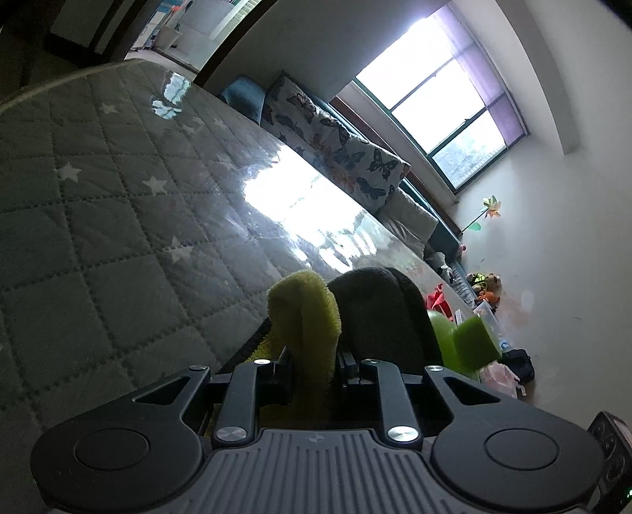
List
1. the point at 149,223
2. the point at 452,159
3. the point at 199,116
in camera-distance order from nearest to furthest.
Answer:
the point at 149,223, the point at 199,116, the point at 452,159

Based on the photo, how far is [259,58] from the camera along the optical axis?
1463mm

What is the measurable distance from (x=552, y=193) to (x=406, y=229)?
161.9cm

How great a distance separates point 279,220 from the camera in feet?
1.06

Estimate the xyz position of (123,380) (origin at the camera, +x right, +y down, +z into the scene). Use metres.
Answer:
(-0.093, 0.048, 0.112)

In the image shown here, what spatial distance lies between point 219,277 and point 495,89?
3.44 metres

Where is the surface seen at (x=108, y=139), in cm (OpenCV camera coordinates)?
(-18.5, -12.5, 18.9)

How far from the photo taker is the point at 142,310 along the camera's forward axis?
0.467 feet

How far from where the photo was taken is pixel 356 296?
0.17m

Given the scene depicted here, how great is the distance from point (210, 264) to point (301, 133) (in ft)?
5.38

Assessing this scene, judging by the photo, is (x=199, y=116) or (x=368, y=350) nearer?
(x=368, y=350)

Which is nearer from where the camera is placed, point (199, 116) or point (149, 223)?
point (149, 223)

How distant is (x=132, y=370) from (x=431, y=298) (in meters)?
0.55

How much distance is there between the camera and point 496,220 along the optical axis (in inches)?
98.65

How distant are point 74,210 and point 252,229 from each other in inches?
6.51

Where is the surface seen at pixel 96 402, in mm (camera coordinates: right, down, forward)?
(-99, 54, 95)

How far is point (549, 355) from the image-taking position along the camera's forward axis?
166.5cm

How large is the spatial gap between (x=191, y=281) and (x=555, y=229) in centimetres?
284.0

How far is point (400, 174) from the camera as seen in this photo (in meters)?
1.96

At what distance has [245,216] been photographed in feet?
0.91

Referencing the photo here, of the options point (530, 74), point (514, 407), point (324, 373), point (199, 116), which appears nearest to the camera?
point (514, 407)

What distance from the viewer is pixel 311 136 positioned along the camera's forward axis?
5.356 feet

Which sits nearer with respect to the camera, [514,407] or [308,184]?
[514,407]
